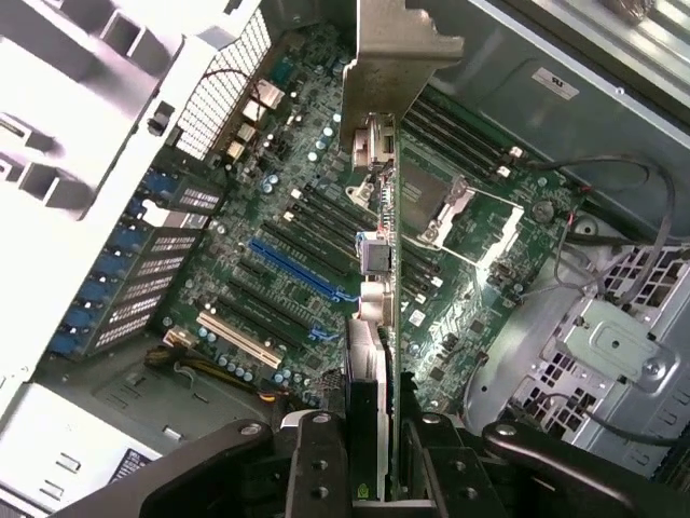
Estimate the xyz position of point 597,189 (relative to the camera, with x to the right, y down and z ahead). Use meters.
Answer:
(0.233, -0.069, 0.386)

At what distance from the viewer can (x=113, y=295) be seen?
28.6 centimetres

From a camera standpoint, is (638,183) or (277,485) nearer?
(277,485)

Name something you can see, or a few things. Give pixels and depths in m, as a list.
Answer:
- motherboard (248, 232): 0.392 m
- gpu (378, 260): 0.136 m

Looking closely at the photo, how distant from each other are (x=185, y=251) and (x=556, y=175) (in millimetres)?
348

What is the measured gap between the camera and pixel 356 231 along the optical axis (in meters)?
0.391

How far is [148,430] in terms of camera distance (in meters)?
0.271

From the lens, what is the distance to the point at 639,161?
0.296 meters

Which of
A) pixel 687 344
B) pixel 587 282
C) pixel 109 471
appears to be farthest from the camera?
pixel 587 282

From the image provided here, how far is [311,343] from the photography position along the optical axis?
39.9cm

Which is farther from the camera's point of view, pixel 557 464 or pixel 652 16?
pixel 652 16

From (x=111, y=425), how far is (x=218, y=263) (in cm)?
17.1

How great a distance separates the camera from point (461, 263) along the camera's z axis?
0.396 meters

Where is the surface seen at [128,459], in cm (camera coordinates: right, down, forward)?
(-13.1, 11.9, 25.6)

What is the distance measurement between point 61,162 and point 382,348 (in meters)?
0.407

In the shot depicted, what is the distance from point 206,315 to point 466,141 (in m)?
0.283

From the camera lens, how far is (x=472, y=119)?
38.9 cm

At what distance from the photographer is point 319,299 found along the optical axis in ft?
1.301
